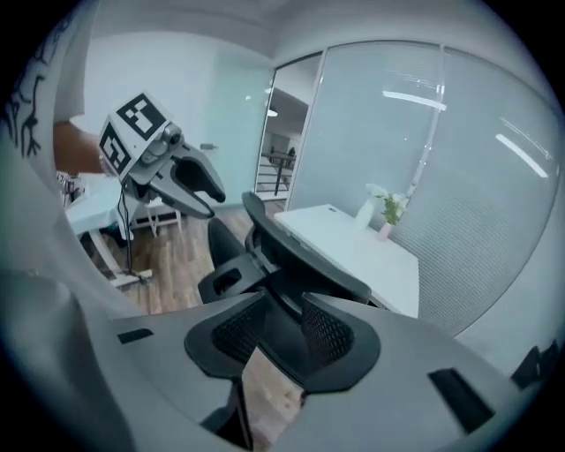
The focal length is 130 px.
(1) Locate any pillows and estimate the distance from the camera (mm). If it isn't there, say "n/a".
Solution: n/a
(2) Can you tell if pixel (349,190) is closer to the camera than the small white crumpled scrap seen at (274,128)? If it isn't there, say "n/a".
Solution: n/a
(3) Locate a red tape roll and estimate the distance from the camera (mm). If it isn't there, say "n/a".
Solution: n/a
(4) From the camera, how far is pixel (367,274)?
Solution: 446 mm
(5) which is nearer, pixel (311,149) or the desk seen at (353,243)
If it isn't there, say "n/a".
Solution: the desk seen at (353,243)
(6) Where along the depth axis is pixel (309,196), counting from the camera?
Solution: 1278 mm
